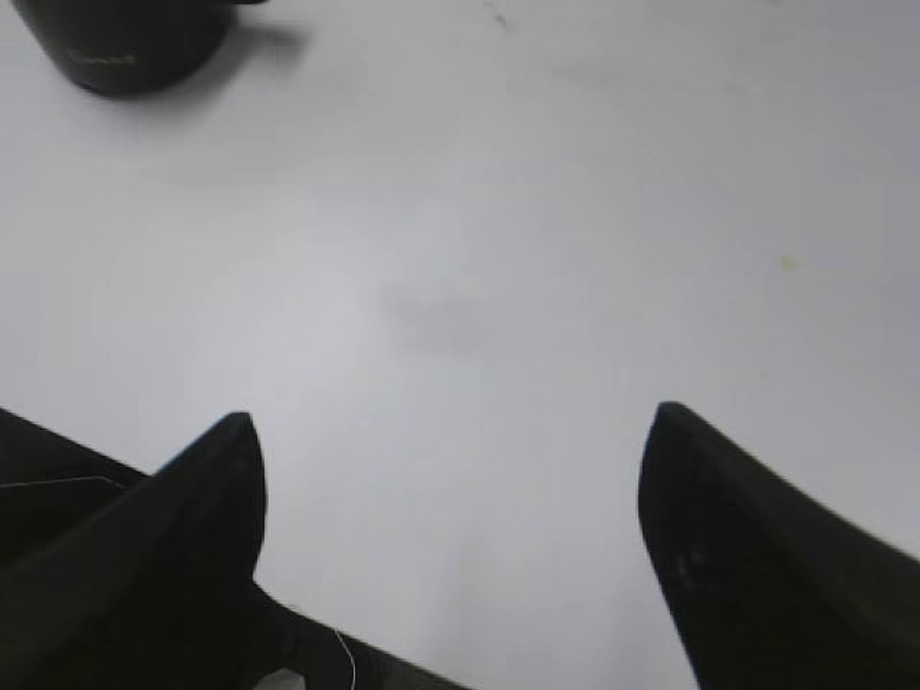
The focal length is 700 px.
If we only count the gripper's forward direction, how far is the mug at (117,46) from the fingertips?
It's 219 millimeters.
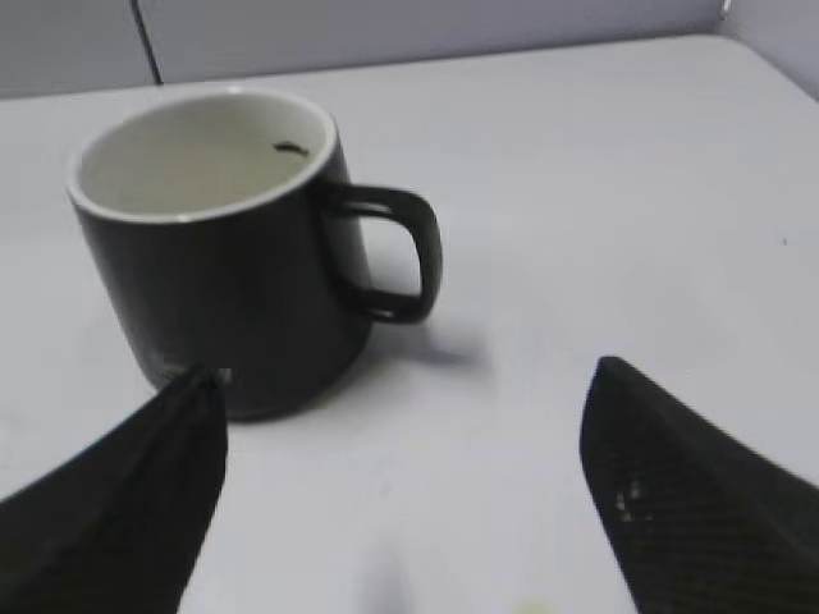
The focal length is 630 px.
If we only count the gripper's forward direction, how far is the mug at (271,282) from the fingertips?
It's 66 millimeters.
